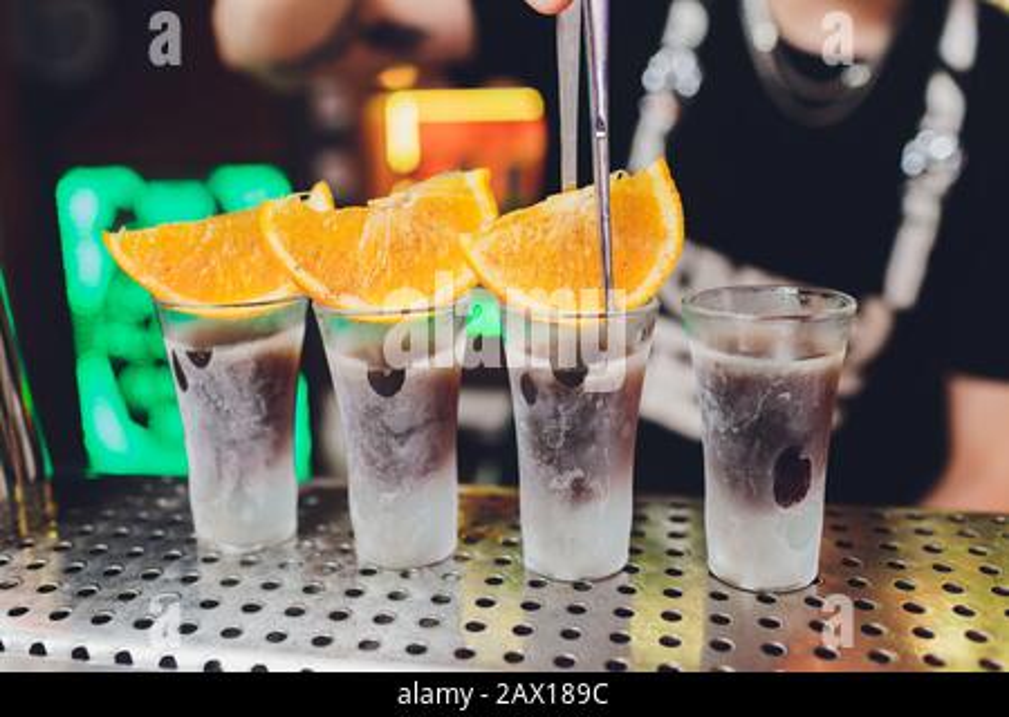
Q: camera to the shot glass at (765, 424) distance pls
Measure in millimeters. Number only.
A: 518
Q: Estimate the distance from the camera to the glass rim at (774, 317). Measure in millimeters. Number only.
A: 508
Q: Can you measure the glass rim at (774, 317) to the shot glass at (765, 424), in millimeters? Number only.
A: 33
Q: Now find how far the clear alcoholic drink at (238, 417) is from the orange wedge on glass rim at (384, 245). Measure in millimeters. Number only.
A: 78
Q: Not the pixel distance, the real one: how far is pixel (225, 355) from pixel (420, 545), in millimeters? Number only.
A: 87
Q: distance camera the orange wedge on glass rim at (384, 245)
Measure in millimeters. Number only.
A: 532
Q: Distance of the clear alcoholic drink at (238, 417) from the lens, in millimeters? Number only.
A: 561
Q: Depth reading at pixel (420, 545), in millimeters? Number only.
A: 549
